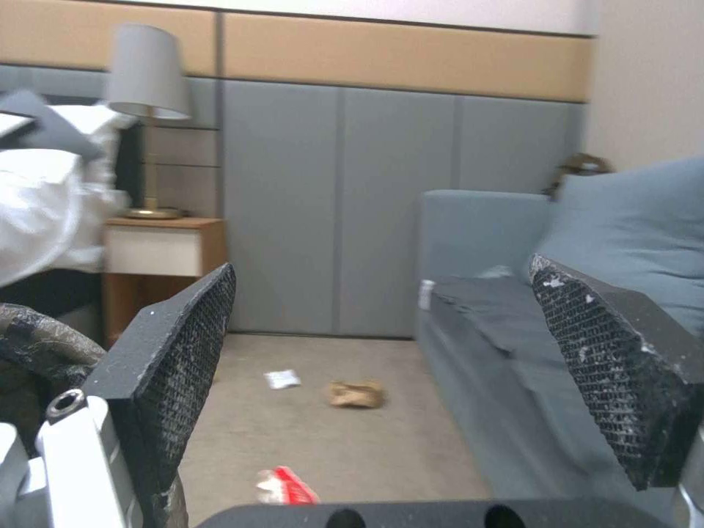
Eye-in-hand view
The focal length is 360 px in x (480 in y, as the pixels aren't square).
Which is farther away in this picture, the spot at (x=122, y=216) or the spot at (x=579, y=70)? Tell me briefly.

The spot at (x=579, y=70), by depth.

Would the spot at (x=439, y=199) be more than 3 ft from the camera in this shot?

yes

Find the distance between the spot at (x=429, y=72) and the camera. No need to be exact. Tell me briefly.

Its depth is about 5 ft.

